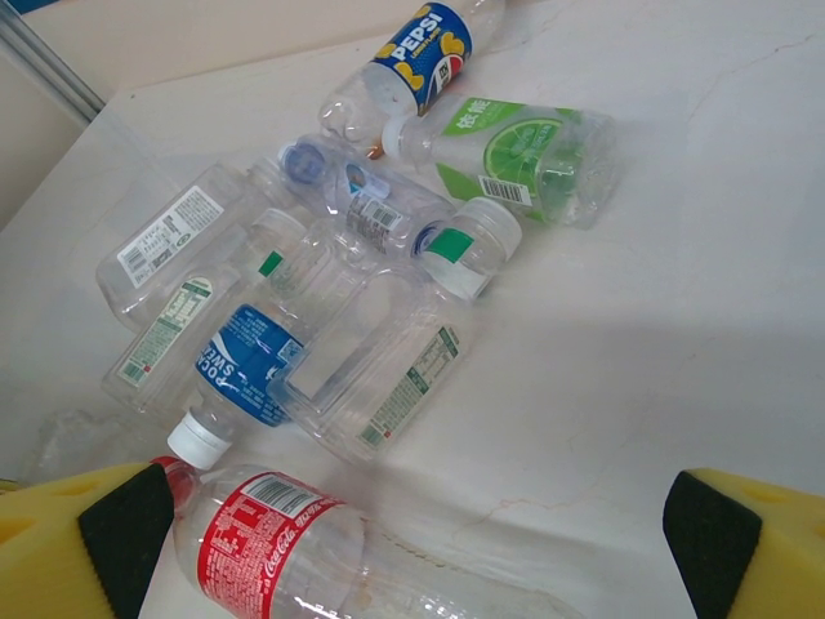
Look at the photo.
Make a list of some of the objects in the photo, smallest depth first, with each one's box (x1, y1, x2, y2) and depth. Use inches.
clear rectangular plastic bottle: [269, 199, 521, 464], 9.8 in
clear rectangular plastic bottle: [383, 95, 617, 228], 10.9 in
clear rectangular plastic bottle: [102, 209, 306, 429], 11.7 in
clear rectangular plastic bottle: [277, 135, 455, 259], 11.8 in
clear rectangular plastic bottle: [97, 164, 277, 333], 14.5 in
blue label Pocari bottle: [320, 0, 505, 155], 15.2 in

